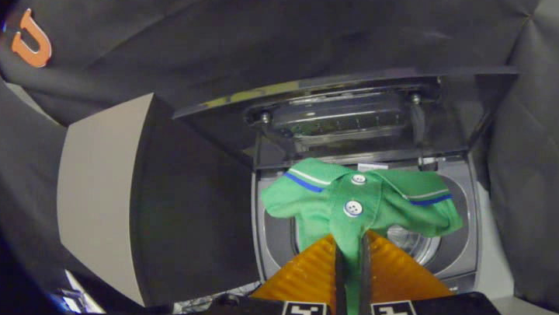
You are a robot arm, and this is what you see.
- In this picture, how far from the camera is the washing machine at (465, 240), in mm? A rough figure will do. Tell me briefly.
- Looks like 282 millimetres.
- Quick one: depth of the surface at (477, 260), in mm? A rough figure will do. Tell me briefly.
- Roughly 262 millimetres from the viewpoint.
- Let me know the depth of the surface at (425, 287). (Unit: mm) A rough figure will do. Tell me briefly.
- It's roughly 75 millimetres from the lens.
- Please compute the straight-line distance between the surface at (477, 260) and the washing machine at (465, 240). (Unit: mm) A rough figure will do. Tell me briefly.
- approx 49 millimetres
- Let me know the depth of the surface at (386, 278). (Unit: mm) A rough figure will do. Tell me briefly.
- I'd estimate 88 millimetres.
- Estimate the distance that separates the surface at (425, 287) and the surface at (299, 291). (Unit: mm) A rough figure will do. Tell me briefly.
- About 51 millimetres, straight-line.
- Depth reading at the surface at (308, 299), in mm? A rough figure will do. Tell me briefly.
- 81 millimetres, roughly.
